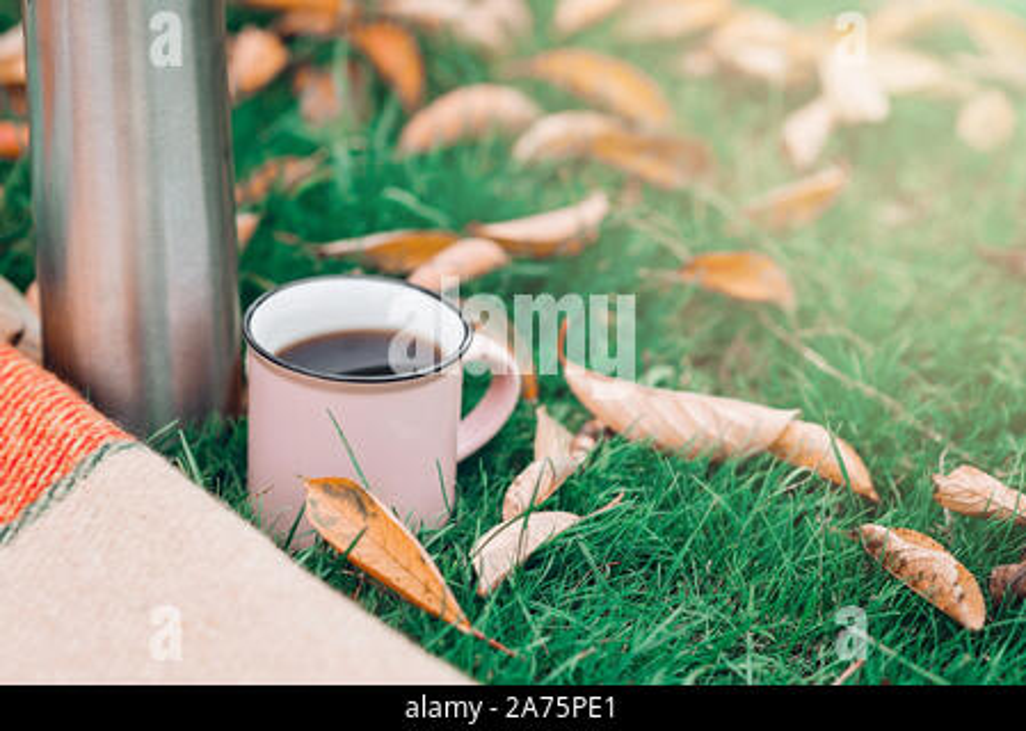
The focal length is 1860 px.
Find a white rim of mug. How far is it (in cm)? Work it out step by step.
Location: (357, 378)
Edge pixels: (243, 325), (469, 341)
Size in the image = sqrt((469 - 243)**2 + (341 - 325)**2) = 227 px
Physical size ~ 8.4 cm
Depth = focal length * physical size / size in the image = 1860 * 8.4 / 227 = 68.8 cm
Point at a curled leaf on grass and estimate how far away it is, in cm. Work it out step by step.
Location: (714, 426)
Edge pixels: (567, 382), (867, 471)
Size in the image = sqrt((867 - 567)**2 + (471 - 382)**2) = 313 px
Physical size ~ 12.8 cm
Depth = focal length * physical size / size in the image = 1860 * 12.8 / 313 = 76.1 cm
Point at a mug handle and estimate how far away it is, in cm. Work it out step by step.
Location: (492, 398)
Edge pixels: (462, 460), (501, 346)
Size in the image = sqrt((501 - 462)**2 + (460 - 346)**2) = 120 px
Physical size ~ 4.9 cm
Depth = focal length * physical size / size in the image = 1860 * 4.9 / 120 = 76.0 cm
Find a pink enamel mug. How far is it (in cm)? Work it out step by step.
Location: (366, 407)
Edge pixels: (250, 414), (519, 384)
Size in the image = sqrt((519 - 250)**2 + (414 - 384)**2) = 271 px
Physical size ~ 10.1 cm
Depth = focal length * physical size / size in the image = 1860 * 10.1 / 271 = 69.3 cm
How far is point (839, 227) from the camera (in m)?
0.971
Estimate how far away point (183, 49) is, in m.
0.691
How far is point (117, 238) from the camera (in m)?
0.706
